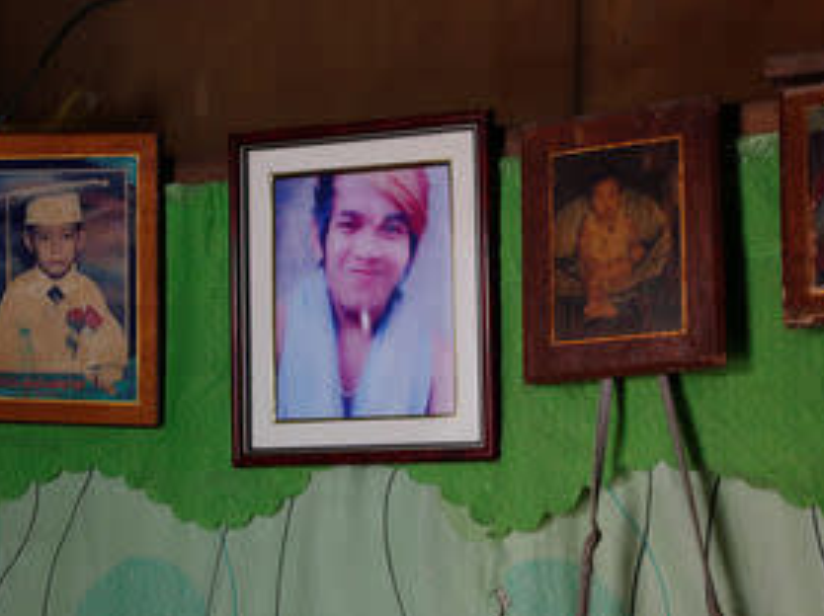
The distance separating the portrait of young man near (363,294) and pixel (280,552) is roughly 1.0 feet.
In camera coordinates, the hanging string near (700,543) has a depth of 7.6 feet.
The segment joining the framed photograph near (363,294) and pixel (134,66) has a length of 1.8 feet.
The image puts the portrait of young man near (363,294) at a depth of 8.3 feet.
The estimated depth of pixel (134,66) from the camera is 9.5 feet.
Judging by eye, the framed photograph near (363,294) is 8.3 feet from the camera.
